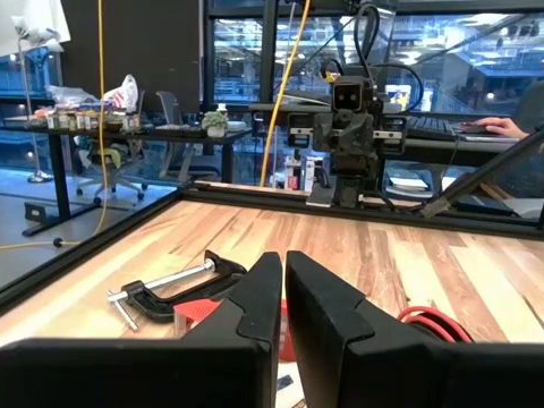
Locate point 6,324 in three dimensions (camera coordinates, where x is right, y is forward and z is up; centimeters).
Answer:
(-28.4, 36.8, -12.9)

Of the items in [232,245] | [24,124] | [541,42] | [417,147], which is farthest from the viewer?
[541,42]

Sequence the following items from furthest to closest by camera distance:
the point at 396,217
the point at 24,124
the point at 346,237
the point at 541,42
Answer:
1. the point at 541,42
2. the point at 24,124
3. the point at 396,217
4. the point at 346,237

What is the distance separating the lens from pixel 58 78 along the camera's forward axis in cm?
389.5

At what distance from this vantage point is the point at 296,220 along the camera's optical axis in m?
0.74

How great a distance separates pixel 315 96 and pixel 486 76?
295.0cm

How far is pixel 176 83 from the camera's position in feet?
11.55

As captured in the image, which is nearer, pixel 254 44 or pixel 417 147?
pixel 417 147

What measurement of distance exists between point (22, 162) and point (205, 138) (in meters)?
3.44

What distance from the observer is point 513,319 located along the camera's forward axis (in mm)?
447

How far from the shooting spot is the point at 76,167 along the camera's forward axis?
3714 mm

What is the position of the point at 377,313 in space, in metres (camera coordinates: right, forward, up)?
(0.019, 0.069, -0.020)

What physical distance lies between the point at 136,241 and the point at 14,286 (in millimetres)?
202

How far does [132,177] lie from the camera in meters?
3.56

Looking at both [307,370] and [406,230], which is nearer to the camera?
[307,370]

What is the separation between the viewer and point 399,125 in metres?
0.58

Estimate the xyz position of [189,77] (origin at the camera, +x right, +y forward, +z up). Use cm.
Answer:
(-79.6, 349.5, 121.8)

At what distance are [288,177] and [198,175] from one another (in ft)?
3.18

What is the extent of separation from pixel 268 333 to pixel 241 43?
149.14 inches

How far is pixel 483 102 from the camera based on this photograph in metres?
3.49

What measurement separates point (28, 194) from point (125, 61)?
1666mm

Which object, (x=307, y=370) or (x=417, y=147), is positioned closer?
(x=307, y=370)

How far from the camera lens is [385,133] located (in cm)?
58.7
